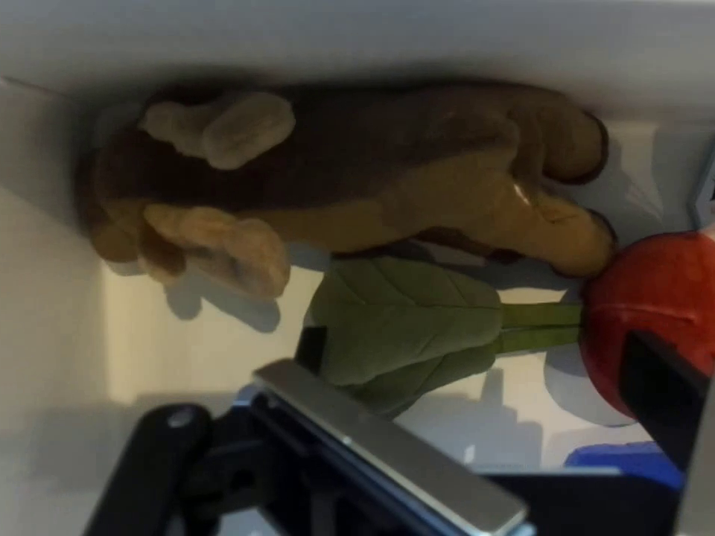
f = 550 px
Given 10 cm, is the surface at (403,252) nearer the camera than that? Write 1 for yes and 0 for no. 0
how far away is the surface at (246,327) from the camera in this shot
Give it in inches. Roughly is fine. 10 in from the camera.
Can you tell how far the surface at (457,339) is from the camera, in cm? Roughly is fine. It's 21 cm away.
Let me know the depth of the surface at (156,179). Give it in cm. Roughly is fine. I'd estimate 19 cm.
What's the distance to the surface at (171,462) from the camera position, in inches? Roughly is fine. 4 in, roughly.
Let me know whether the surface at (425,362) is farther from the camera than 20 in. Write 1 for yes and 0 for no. 0
